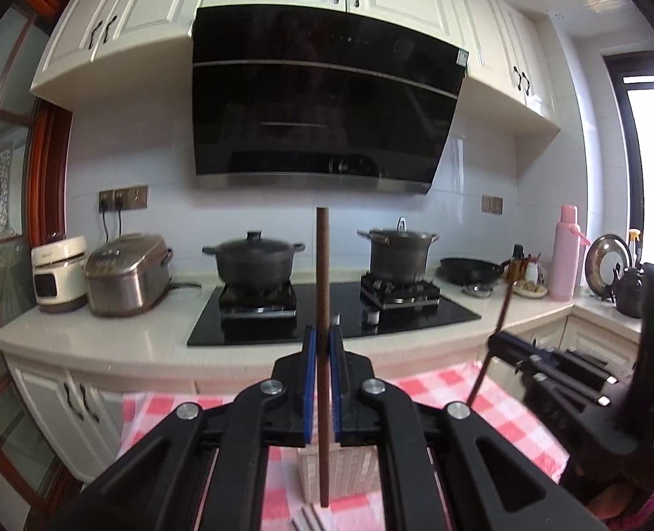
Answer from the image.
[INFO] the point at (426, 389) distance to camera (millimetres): 542
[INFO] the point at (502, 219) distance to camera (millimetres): 1286
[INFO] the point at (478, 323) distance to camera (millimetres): 670
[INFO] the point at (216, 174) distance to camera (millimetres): 831
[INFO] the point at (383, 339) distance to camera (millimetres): 604
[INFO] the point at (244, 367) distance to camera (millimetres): 484
